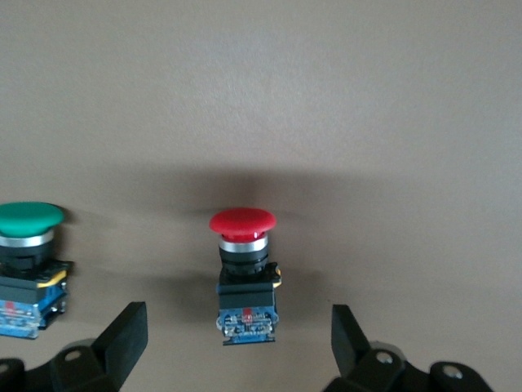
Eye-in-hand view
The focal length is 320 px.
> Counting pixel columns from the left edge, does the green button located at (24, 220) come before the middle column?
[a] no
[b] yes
[b] yes
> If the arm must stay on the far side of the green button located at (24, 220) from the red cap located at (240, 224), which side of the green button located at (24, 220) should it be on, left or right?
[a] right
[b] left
[b] left
